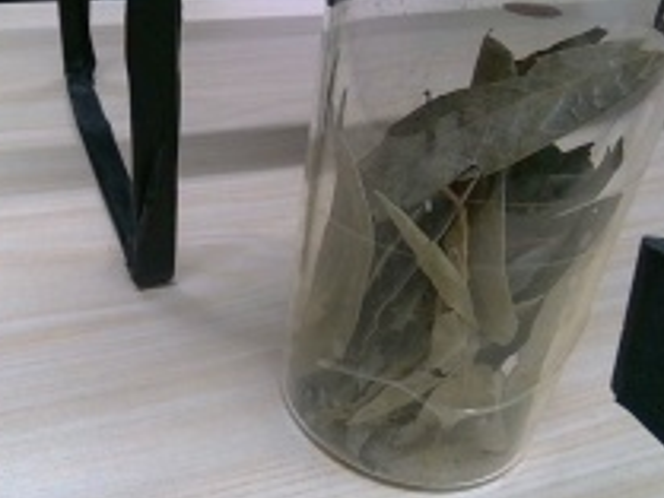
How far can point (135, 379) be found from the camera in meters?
0.178

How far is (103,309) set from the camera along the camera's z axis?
0.199m

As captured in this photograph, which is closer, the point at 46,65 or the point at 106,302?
the point at 106,302

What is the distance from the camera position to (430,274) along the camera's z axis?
13.3cm

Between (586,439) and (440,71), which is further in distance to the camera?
(586,439)

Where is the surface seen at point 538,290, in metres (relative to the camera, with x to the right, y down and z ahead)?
(0.037, 0.008, 0.135)

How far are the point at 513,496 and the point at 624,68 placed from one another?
99 millimetres

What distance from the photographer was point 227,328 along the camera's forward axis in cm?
20.0

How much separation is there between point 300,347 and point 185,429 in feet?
0.116

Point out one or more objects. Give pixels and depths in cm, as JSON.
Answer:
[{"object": "tall jar", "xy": [468, 226], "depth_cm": 12.7}]

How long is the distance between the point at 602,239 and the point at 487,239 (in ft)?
0.078

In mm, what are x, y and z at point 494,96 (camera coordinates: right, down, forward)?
(25, -24, 115)

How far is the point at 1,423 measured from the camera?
0.520ft

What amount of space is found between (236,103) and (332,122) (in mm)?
224

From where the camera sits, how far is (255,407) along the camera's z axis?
0.176 meters

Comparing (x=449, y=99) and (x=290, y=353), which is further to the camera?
(x=290, y=353)

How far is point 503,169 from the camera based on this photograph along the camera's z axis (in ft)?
0.397

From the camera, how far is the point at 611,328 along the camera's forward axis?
22.5 cm
